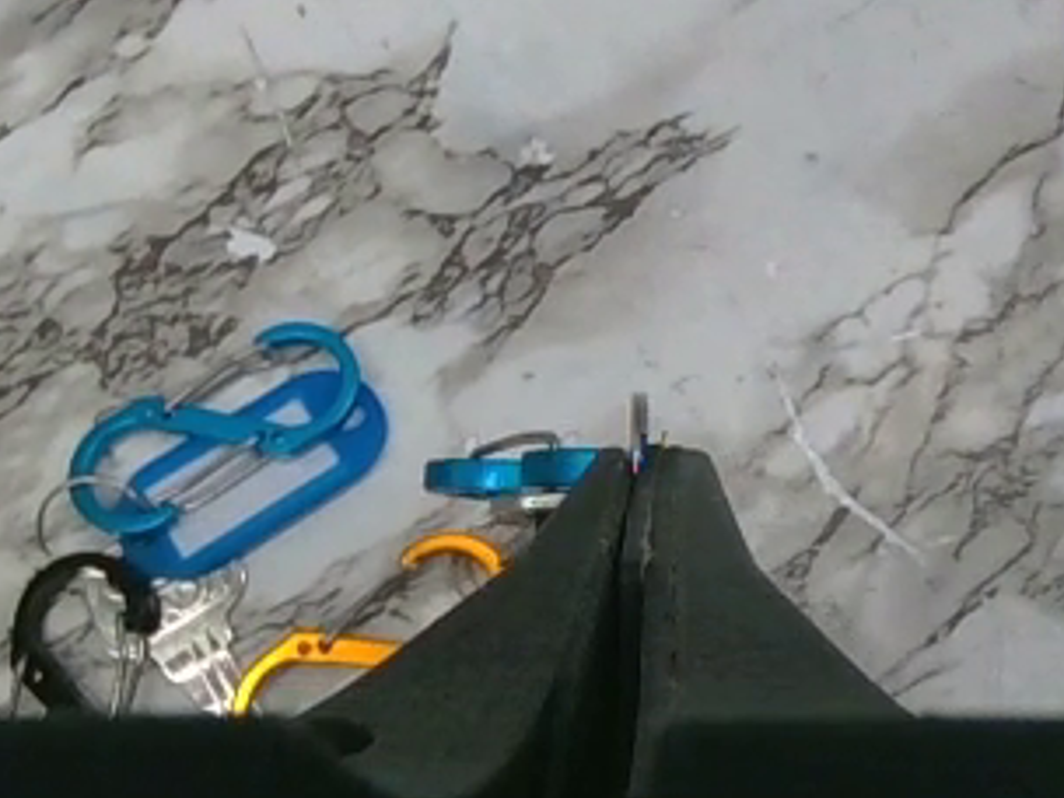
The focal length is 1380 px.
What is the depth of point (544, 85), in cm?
26.8
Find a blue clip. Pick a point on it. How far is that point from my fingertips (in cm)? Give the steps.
Where the fingertips would meet: pixel (642, 480), depth ≈ 14.9 cm
Blue clip: pixel (320, 414), depth ≈ 24.0 cm
Forward = object depth - fingertip depth = 24.0 - 14.9 = 9.1 cm
Right of the fingertips ≈ -6.1 cm
Down from the fingertips ≈ 0.0 cm
Straight-line distance = sqrt(forward^2 + right^2 + down^2) = sqrt(9.1^2 + (-6.1)^2 + 0.0^2) = 11.0 cm
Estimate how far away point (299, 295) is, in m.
0.249
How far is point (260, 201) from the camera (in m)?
0.254
